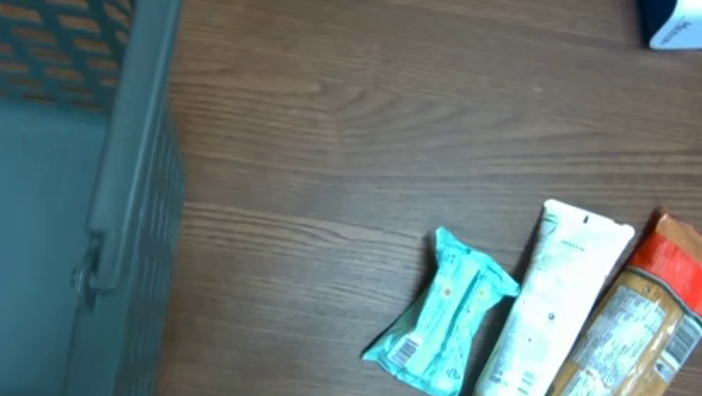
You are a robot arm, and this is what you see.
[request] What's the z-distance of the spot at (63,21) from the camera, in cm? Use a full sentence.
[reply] From the viewpoint of this photo, the spot at (63,21) is 32.5cm away.
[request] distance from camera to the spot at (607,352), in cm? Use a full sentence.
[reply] The camera sees the spot at (607,352) at a depth of 44.6cm.
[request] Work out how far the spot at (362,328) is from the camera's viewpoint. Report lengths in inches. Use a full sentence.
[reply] Looking through the camera, the spot at (362,328) is about 18.1in away.
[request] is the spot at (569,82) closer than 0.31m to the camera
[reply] nope
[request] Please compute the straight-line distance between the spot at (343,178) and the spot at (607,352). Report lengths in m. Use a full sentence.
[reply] In the real scene, the spot at (343,178) and the spot at (607,352) are separated by 0.265m, point to point.
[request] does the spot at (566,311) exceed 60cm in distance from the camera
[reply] nope
